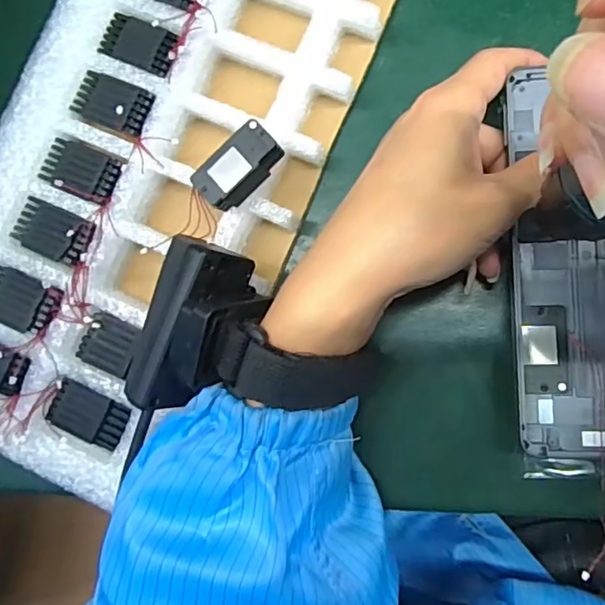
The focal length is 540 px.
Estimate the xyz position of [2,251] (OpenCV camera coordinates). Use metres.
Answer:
(-0.143, -0.028, 0.286)

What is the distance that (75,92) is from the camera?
281 millimetres

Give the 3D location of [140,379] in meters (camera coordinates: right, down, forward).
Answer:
(-0.063, 0.029, 0.233)

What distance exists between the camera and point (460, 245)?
0.623 feet

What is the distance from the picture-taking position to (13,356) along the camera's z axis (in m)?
0.279

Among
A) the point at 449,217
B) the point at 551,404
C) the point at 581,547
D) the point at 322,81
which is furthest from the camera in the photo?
the point at 581,547

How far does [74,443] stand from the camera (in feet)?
0.902

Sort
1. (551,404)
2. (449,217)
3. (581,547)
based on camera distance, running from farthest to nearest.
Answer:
(581,547), (551,404), (449,217)

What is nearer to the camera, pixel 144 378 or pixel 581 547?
pixel 144 378

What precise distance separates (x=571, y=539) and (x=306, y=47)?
14.46 inches

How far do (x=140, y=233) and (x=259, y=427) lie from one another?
0.388ft

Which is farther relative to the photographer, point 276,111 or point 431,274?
point 276,111

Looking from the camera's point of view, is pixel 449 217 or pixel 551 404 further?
pixel 551 404

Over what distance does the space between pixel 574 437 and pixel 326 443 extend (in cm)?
10.3

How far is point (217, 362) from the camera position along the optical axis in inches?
8.59

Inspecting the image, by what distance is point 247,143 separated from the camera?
0.237m

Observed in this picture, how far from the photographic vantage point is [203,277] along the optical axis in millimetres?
222

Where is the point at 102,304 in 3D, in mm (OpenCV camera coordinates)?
(-91, -1, 271)

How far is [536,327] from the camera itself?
21.8cm

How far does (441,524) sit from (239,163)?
1.018ft

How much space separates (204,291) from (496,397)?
14.0cm

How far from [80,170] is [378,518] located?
214 mm

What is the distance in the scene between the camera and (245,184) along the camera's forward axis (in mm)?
240
